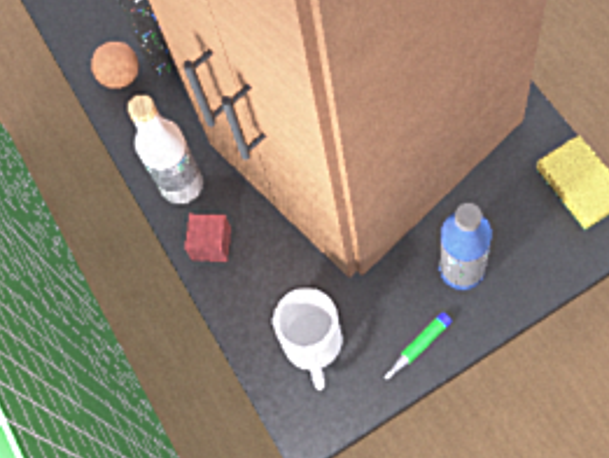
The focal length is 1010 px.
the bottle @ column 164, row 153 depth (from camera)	1.27 m
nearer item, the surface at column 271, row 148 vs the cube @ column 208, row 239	The surface at column 271, row 148
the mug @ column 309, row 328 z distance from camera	1.32 m
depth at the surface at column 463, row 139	1.25 m
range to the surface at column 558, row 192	1.34 m
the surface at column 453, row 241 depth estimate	1.19 m
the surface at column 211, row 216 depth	1.34 m
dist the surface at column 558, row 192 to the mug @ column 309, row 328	0.38 m
